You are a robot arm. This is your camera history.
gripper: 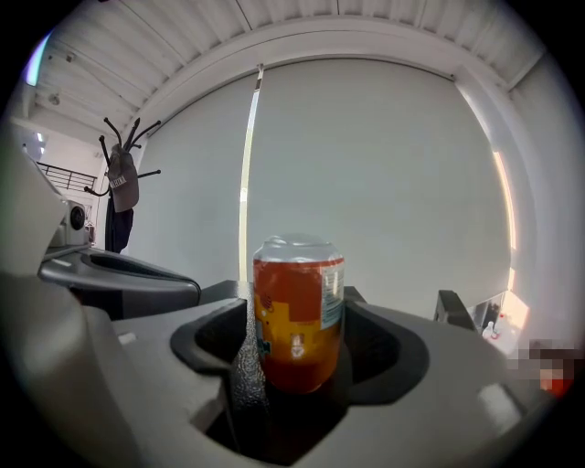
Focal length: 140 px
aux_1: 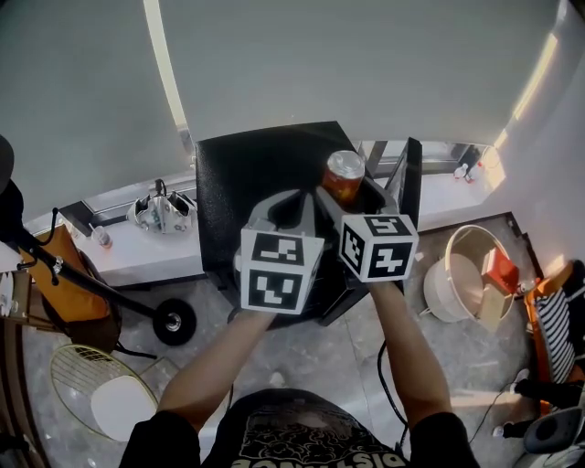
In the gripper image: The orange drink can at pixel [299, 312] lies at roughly 0.065 m from the camera.
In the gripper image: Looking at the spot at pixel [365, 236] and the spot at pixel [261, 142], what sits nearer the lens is the spot at pixel [365, 236].
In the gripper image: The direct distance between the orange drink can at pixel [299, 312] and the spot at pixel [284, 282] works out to 0.018 m.
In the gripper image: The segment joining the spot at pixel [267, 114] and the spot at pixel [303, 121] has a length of 0.244 m.
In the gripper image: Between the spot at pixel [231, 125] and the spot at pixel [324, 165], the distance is 0.674 m.
